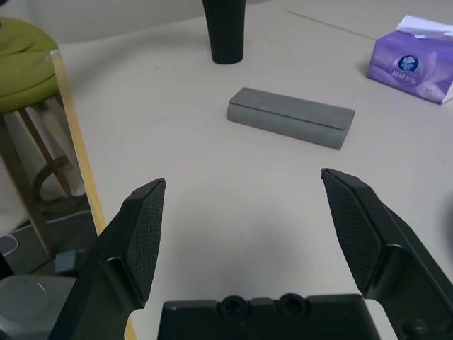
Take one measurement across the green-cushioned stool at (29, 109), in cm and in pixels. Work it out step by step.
Physical size ≈ 85.6 cm
Edge pixels: (15, 19), (53, 251)
Size in the image = √((53 − 15)² + (251 − 19)²) = 235 px
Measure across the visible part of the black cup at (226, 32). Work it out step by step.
Physical size ≈ 6.3 cm
Edge pixels: (209, 32), (243, 32)
Size in the image = 243 − 209 = 34 px
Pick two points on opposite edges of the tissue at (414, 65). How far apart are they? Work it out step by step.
Physical size ≈ 10.5 cm
Edge pixels: (407, 92), (428, 20)
Size in the image = √((428 − 407)² + (92 − 20)²) = 75 px
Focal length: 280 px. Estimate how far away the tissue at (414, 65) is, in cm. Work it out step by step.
Distance = focal length × physical size ÷ size in the image = 280 × 10.5 ÷ 75 = 39.2 cm
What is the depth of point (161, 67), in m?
0.546
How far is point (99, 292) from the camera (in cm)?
7.4
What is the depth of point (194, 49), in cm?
60.6
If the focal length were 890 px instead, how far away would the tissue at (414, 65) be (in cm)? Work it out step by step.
Distance = focal length × physical size ÷ size in the image = 890 × 10.5 ÷ 75 = 124.6 cm
